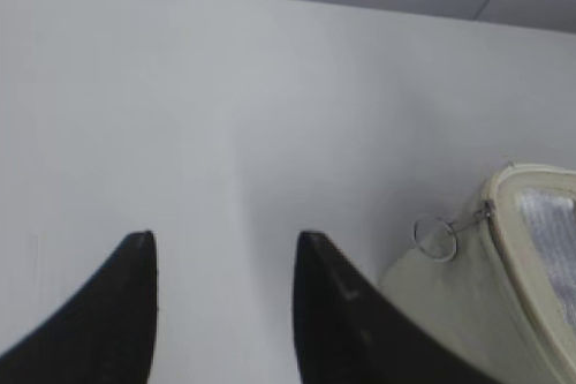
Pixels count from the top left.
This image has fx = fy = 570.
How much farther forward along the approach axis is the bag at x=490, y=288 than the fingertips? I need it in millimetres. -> 156 mm in the pointing direction.
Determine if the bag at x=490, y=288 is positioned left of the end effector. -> no
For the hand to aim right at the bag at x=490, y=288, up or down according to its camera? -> Shift down.
